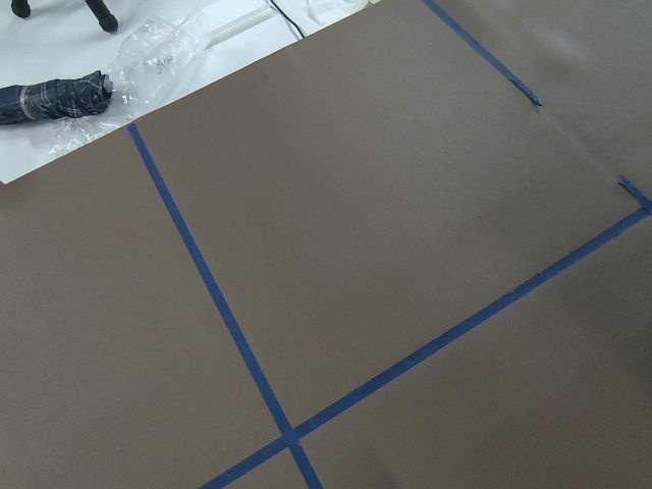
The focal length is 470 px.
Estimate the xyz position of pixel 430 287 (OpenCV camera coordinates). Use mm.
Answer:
(97, 38, 441)

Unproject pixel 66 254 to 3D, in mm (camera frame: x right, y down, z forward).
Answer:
(-265, 7, 483)

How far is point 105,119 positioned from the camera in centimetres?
69.0

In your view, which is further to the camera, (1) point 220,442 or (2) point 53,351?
(2) point 53,351

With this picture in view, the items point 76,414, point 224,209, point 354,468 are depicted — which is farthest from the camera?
point 224,209

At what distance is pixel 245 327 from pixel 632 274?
0.358 m

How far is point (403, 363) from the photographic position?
41.3 cm

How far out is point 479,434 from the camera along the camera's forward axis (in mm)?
384

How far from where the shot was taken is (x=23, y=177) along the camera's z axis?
529 mm

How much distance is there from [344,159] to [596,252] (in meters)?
0.262

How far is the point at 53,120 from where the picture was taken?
0.694 metres

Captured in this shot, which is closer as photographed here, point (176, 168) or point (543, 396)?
point (543, 396)

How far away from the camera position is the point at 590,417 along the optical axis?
1.259ft

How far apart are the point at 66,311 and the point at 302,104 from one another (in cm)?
33.0

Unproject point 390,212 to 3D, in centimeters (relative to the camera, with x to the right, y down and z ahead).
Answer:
(6.5, -3.5, 47.7)

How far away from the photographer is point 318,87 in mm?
556

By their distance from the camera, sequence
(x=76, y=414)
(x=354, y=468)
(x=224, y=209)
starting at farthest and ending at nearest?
(x=224, y=209)
(x=76, y=414)
(x=354, y=468)

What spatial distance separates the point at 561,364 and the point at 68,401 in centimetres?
43.1

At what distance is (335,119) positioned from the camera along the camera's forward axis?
0.534 m

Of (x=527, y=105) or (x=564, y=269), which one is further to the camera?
(x=527, y=105)

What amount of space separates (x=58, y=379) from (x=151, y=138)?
27.3cm

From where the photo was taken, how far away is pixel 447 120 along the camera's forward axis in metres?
0.522

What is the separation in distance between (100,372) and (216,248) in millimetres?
154
